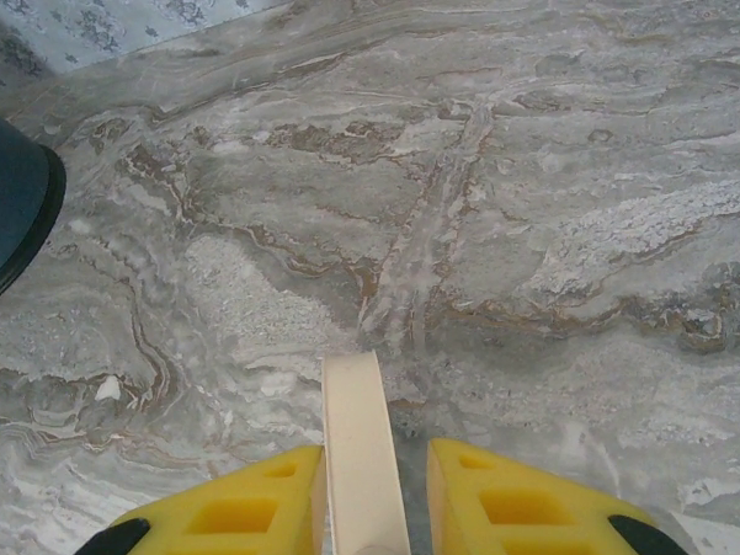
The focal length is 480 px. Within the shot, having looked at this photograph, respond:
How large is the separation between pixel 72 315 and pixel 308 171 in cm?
22.3

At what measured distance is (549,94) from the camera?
0.340 meters

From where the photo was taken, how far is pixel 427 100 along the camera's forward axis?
0.374m

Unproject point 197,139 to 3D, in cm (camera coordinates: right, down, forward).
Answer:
(-15.8, -12.7, 44.3)

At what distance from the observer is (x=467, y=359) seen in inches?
10.56

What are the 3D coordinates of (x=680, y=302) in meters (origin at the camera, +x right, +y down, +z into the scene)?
(0.162, 0.013, 0.248)

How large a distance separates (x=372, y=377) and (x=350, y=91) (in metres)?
0.307

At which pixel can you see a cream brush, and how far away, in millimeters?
[362, 457], 154 millimeters

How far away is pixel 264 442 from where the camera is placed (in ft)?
0.927

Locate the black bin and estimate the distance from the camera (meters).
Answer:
(8, 208), 0.418 meters

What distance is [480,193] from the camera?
1.043ft

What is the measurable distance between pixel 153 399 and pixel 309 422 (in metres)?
0.118

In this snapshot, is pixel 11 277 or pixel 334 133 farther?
pixel 11 277

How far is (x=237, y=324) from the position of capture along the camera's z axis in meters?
0.329

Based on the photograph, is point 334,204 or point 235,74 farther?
point 235,74

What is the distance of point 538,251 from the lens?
28.6cm

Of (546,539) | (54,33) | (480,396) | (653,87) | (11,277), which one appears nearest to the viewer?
(546,539)

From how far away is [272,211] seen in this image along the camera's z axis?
0.370 m

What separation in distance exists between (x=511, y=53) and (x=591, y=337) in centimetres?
23.7
